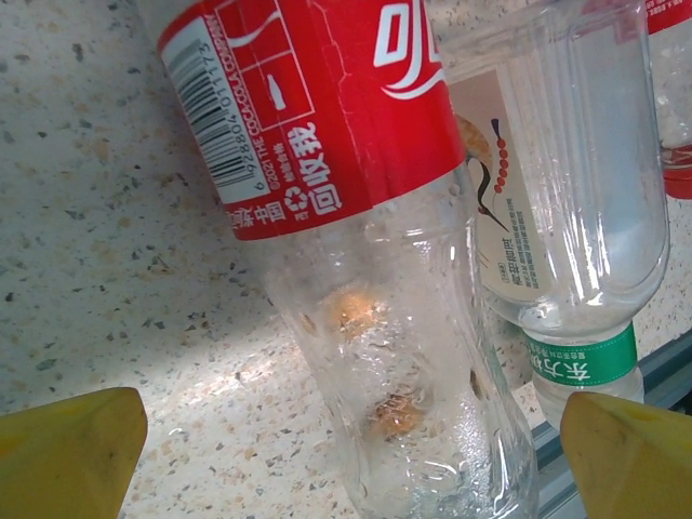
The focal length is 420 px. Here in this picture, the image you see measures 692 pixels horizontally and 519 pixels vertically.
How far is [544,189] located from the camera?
0.125 metres

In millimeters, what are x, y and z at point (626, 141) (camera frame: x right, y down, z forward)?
(84, -35, 125)

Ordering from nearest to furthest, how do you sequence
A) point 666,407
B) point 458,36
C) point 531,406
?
point 458,36, point 531,406, point 666,407

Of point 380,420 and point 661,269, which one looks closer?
point 380,420

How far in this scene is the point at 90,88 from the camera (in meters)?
0.108

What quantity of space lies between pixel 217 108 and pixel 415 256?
5.0 cm

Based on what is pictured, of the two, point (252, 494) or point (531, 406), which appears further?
point (531, 406)

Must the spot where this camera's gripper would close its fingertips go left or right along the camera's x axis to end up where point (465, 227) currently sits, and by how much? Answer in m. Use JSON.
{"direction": "right", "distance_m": 0.027}

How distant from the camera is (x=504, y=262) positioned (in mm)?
146

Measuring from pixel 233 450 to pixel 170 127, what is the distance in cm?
10.3

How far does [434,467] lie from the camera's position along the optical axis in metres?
0.112

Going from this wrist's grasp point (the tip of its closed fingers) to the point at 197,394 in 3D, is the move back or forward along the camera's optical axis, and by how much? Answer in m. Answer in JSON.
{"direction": "forward", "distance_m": 0.038}

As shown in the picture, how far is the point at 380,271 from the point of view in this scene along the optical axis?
0.089 meters

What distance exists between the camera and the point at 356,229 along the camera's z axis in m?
0.085

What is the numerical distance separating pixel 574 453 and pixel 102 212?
129 mm

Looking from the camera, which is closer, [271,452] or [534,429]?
[271,452]

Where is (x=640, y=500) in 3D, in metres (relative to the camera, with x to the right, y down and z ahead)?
(0.049, 0.040, 0.069)

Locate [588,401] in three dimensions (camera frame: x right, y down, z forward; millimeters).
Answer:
(49, 29, 83)

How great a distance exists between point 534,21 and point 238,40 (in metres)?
0.088

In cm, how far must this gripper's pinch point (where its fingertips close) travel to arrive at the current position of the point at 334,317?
2.2

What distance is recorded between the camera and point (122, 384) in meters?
0.121

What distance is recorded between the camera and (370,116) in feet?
0.255

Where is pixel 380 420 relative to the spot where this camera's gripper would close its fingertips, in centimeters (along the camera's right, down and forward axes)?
(0.7, 0.6, 1.3)

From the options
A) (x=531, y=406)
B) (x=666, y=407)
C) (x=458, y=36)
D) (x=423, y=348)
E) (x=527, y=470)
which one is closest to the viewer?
(x=423, y=348)

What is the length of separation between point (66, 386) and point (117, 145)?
6.7 centimetres

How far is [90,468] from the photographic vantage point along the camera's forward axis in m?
0.076

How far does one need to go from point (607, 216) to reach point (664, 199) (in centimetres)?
2.9
